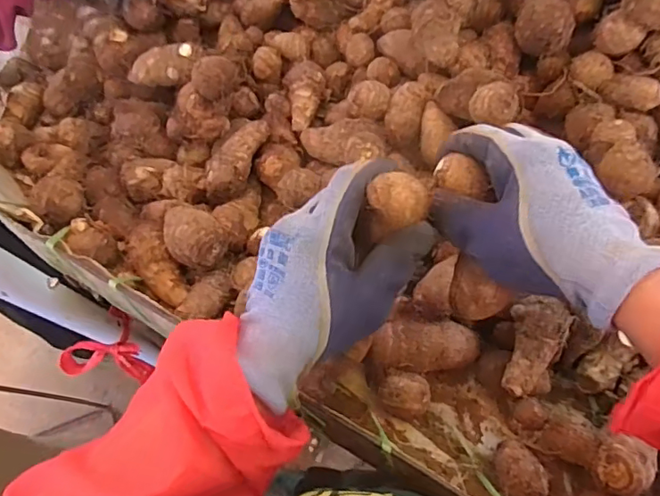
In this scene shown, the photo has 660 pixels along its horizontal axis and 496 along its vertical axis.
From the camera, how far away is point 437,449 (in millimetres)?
422

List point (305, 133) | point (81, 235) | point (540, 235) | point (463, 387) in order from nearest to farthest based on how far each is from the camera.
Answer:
point (540, 235)
point (463, 387)
point (81, 235)
point (305, 133)

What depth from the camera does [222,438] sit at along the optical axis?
286 millimetres

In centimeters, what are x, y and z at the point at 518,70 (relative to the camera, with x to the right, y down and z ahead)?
(19.0, -17.8, 53.9)

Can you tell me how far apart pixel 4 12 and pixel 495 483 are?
2.034 ft

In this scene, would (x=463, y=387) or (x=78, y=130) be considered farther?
(x=78, y=130)

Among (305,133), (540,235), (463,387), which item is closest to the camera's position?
(540,235)

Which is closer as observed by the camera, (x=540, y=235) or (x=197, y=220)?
(x=540, y=235)

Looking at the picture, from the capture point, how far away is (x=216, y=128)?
21.36 inches

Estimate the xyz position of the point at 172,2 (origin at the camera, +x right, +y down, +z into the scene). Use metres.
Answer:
(-0.180, -0.281, 0.615)

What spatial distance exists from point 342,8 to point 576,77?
0.878 feet

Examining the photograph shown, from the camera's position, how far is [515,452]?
39.2 centimetres

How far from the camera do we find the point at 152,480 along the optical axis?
11.01 inches

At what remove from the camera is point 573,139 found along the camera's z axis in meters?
0.49

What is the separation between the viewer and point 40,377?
1.42m

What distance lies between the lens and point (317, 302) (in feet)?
0.95

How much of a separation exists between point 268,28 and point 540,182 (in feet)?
1.47

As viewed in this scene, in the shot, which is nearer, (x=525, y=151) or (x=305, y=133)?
(x=525, y=151)

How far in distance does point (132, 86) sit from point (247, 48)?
137 millimetres

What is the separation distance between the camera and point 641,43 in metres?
0.48

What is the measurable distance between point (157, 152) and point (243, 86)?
0.12 meters

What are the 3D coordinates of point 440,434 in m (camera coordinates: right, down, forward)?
(0.088, 0.149, 0.427)

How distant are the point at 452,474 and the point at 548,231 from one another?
22.2 cm
